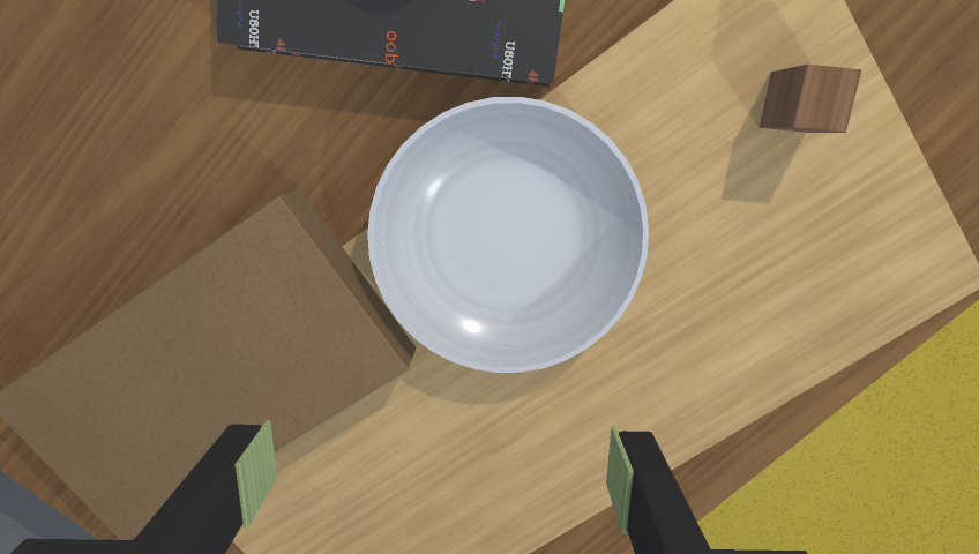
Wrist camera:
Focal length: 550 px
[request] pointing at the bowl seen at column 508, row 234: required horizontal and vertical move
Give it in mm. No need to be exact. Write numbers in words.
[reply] Right: twenty-two millimetres / up: eight millimetres.
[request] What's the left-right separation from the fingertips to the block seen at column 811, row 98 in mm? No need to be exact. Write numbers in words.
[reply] Right: one hundred sixty-seven millimetres.
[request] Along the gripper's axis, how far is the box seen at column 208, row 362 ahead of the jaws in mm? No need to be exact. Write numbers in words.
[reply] One hundred seventy millimetres.
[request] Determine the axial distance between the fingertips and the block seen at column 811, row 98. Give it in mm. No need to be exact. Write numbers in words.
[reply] One hundred sixty-nine millimetres.
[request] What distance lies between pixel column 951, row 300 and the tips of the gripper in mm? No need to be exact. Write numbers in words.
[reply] Three hundred fifty-three millimetres.
